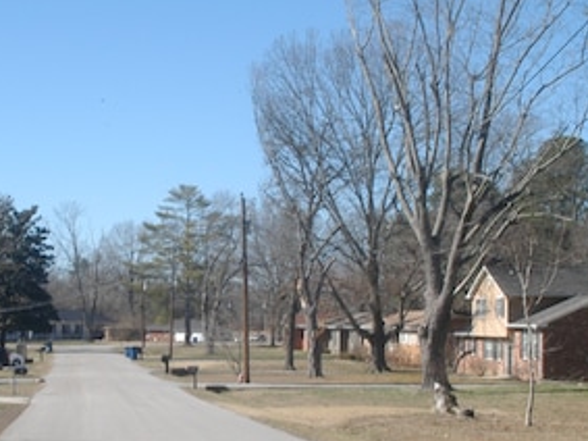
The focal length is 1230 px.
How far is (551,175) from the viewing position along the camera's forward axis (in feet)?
171

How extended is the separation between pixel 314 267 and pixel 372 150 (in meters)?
11.4

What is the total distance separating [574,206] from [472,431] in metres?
43.0

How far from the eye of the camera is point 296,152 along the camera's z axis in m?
57.6

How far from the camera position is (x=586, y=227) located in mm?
78251

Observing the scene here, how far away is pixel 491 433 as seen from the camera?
27.1 m

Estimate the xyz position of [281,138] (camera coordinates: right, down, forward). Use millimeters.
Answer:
(-604, -3782, 57416)

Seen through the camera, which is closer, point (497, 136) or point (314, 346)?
point (497, 136)

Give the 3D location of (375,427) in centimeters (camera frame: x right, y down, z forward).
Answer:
(196, 499, 2966)

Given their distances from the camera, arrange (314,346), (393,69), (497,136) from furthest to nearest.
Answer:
(314,346)
(497,136)
(393,69)

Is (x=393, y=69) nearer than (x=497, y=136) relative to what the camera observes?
Yes

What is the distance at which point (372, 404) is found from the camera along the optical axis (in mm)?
41413

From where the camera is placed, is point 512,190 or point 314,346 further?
point 314,346

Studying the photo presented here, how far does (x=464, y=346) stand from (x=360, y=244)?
1607 cm

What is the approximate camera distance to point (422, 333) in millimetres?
43650

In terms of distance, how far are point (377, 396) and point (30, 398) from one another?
13.2 metres

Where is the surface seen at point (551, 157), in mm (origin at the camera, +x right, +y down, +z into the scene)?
(7603, -1846, 37477)

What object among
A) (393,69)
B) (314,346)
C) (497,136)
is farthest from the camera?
(314,346)

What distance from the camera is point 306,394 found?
48907 millimetres

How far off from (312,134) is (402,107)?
67.7 feet

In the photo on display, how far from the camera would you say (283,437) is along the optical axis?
2612cm

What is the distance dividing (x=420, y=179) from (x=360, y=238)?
31178mm

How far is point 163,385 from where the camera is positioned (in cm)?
5419
